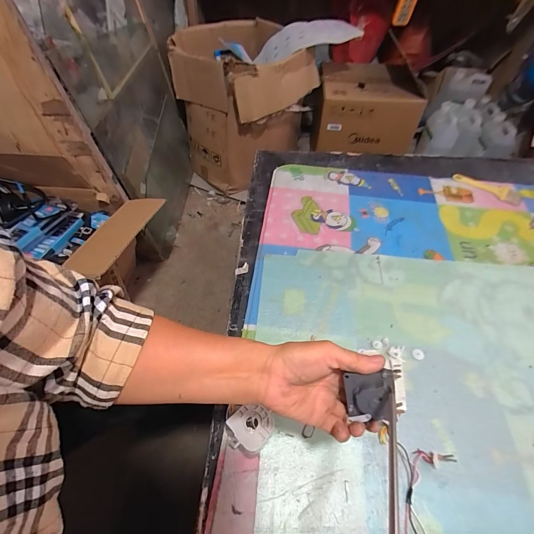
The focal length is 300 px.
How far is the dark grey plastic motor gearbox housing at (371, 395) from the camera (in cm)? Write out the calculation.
Endpoints: (343, 387), (393, 387)
Actual size ~ 5.0 cm
Apparent size = 393 - 343 = 50 px
Distance = focal length * actual size / apparent size = 300 * 5.0 / 50 = 30.0 cm
